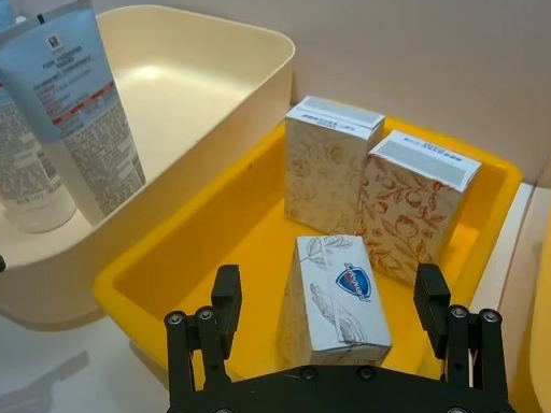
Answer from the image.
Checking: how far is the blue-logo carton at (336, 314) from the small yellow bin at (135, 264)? 127 millimetres
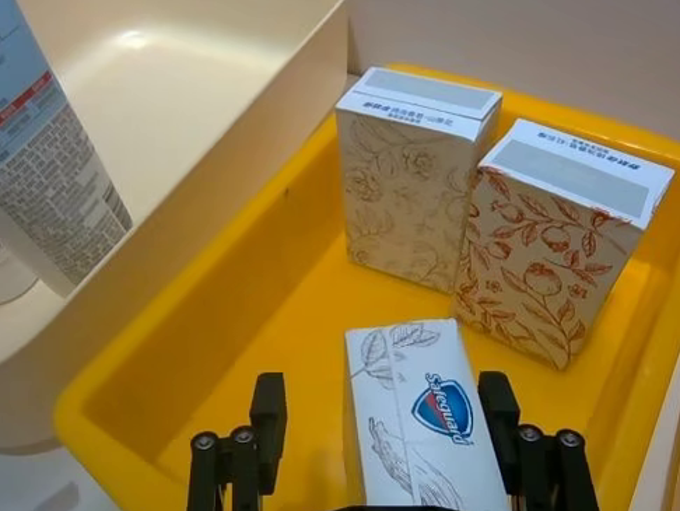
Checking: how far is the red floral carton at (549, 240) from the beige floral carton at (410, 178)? 66 millimetres
